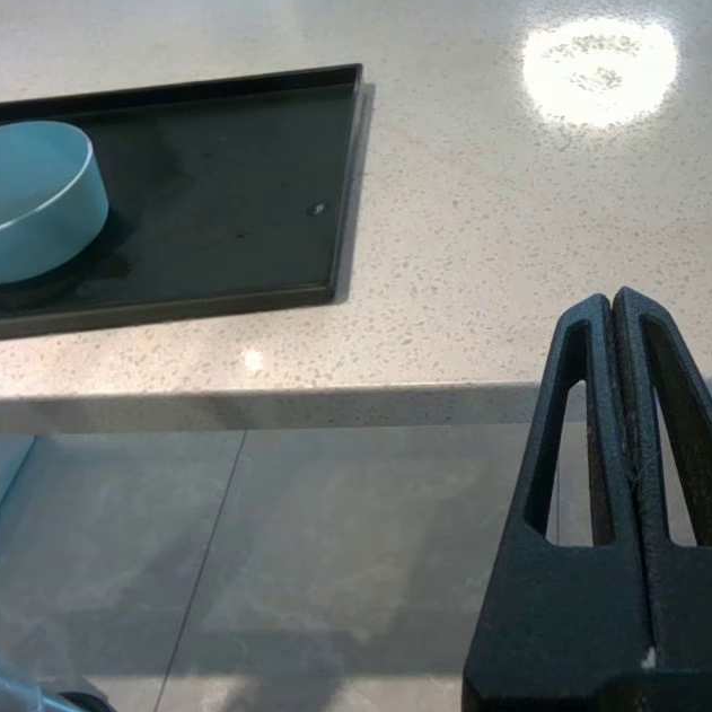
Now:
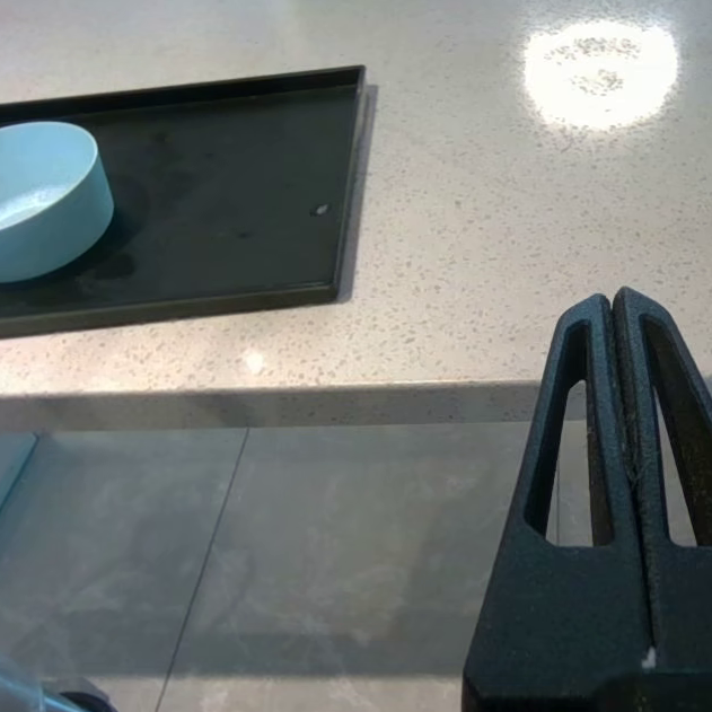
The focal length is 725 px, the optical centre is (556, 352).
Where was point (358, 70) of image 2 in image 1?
[355, 69]
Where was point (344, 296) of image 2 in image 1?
[341, 297]
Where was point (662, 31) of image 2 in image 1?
[662, 28]
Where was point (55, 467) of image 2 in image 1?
[53, 467]
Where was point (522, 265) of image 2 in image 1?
[520, 266]
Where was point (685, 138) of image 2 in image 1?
[684, 137]
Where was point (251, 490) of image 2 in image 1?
[249, 489]
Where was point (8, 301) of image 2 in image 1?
[2, 302]
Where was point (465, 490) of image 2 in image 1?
[464, 489]
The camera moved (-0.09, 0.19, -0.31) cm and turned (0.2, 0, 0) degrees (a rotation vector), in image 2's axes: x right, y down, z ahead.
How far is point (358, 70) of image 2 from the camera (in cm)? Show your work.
In image 1: (355, 69)
Lens distortion: small
With the camera's turn undone = (355, 69) rotated by (-0.2, 0, 0) degrees = (355, 72)
Shift in x = 355 - 358 = -3 px, too small to triangulate
Depth ≈ 56.3 cm
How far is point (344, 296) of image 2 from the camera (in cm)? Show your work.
In image 1: (341, 297)
Lens distortion: small
With the camera's turn undone = (341, 297) rotated by (-0.2, 0, 0) degrees = (341, 300)
Shift in y = 300 - 296 = 4 px, too small to triangulate
Depth ≈ 43.0 cm
